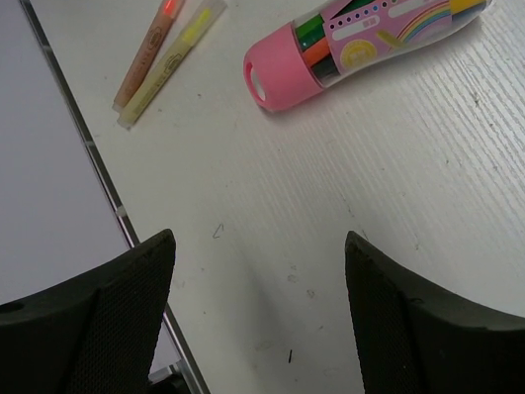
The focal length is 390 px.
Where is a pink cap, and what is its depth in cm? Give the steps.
Position in the image: (280, 81)
Opposite edges: (262, 40), (293, 105)
Size in the image = sqrt((293 - 262)**2 + (105 - 40)**2) = 72 px
True size ~ 4.0 cm
Depth = focal length * true size / size in the image = 390 * 4.0 / 72 = 21.7 cm
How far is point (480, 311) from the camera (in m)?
0.078
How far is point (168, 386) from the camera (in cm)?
29.1
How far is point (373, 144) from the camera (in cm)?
23.2
